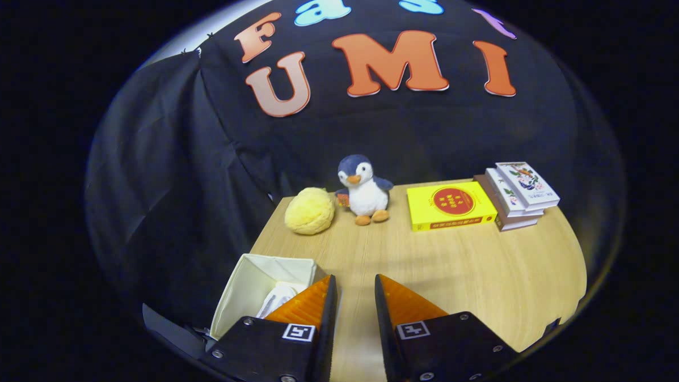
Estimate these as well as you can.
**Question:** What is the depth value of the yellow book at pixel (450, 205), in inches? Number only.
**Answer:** 18.5

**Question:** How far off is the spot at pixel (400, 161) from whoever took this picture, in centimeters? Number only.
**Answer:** 73.0

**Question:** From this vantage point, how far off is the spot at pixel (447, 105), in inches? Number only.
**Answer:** 19.9

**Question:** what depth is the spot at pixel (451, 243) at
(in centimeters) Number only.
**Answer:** 39.8

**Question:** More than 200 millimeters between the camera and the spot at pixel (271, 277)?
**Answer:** yes

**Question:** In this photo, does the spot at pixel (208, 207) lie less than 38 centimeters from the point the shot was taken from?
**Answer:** no

